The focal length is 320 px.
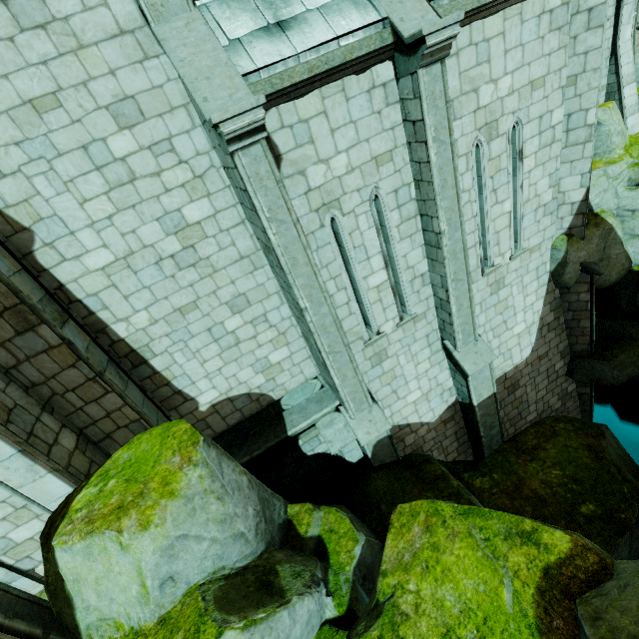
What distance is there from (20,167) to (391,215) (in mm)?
6021

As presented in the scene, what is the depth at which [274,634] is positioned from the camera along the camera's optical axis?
3537 millimetres

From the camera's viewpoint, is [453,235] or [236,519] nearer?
[236,519]

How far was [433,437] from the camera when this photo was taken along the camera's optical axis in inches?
366

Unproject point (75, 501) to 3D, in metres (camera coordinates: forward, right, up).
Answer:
(3.85, -2.94, -2.20)

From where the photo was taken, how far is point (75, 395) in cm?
561

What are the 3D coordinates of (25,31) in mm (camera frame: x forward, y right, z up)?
(4211, -3875, 3796)

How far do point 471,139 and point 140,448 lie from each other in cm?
787

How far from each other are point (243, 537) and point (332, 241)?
15.8 feet

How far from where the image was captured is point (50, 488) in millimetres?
5051

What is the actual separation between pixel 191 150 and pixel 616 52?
16.0 metres

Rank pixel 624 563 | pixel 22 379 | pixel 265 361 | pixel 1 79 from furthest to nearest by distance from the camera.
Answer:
pixel 265 361, pixel 22 379, pixel 1 79, pixel 624 563

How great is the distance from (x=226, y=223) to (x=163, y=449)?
4.04m

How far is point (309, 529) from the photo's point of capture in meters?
5.25

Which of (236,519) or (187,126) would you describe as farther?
(187,126)

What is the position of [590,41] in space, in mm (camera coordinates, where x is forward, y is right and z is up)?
(6121, 5193, 5327)

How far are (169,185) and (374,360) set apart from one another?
219 inches

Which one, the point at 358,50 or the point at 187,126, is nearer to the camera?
the point at 358,50

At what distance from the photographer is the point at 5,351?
495 cm

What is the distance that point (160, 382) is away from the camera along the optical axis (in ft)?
22.5

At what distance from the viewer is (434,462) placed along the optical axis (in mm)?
7555

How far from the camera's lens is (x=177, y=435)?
4.34 metres

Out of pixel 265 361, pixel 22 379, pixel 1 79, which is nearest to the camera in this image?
pixel 1 79
